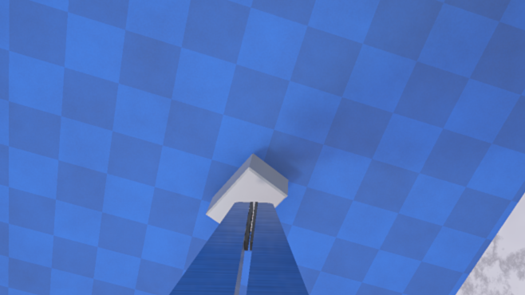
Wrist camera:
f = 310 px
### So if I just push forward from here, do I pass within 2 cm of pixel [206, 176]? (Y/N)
N.

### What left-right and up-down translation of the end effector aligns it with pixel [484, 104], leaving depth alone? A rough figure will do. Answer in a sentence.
Shift it 13 cm to the right and 4 cm up.

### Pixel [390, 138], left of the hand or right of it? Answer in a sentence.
I'd say right.

